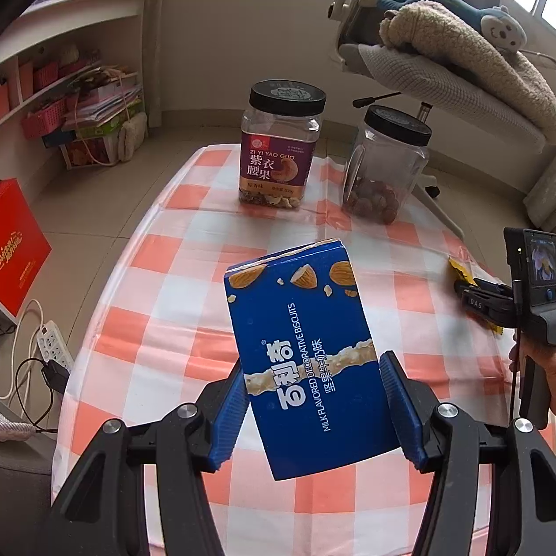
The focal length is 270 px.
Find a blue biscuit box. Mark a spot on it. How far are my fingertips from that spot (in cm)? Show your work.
Where the fingertips would meet: pixel (317, 362), depth ~ 13.1 cm
Blue biscuit box: pixel (302, 334), depth ~ 10.5 cm
Ahead = object depth - fingertip depth = 10.5 - 13.1 = -2.6 cm
Right of the fingertips ~ -0.6 cm
Down from the fingertips ~ -1.8 cm
Distance = sqrt(ahead**2 + right**2 + down**2) = sqrt((-2.6)**2 + (-0.6)**2 + (-1.8)**2) = 3.2 cm
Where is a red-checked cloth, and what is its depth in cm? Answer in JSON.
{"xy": [160, 338], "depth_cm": 23.8}
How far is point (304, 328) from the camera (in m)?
0.106
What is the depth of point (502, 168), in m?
1.122
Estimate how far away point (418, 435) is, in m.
0.070
